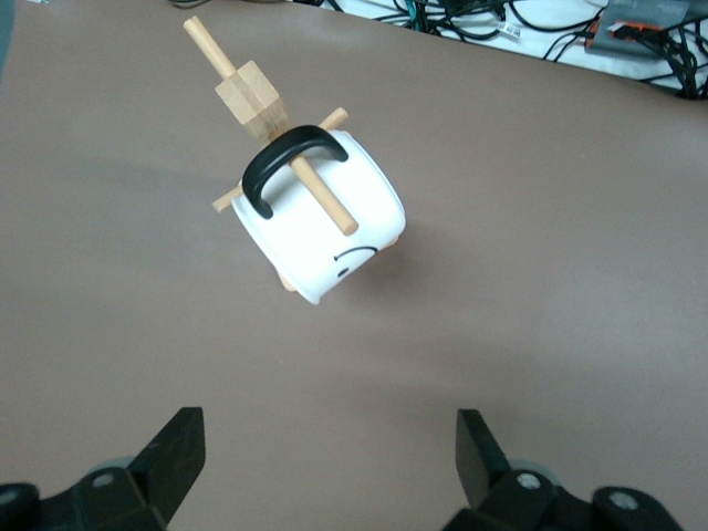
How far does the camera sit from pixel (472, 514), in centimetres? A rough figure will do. Looks like 9 cm.
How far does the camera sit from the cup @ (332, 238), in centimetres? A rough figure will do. Looks like 27 cm.
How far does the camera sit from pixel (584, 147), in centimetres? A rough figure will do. Looks like 55 cm.
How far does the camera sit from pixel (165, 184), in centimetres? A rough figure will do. Looks like 57 cm.
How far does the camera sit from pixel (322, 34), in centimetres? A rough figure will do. Looks like 57 cm.
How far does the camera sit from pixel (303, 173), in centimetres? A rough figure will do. Looks like 23 cm.
